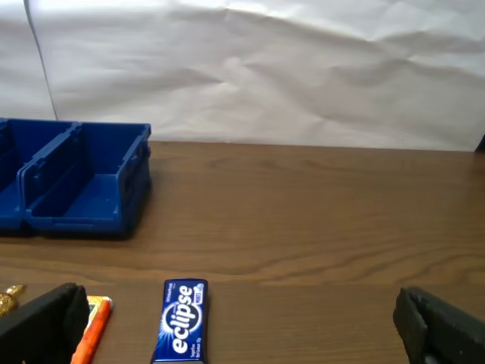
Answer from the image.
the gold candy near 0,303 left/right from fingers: 20.6 cm to the left.
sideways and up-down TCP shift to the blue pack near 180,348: 4.9 cm to the left / 14.5 cm down.
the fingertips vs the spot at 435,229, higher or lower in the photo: Lower.
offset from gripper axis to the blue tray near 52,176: 22.5 cm to the left / 9.6 cm down.
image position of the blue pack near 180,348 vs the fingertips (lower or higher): Lower.
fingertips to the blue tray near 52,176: 35.6 cm.
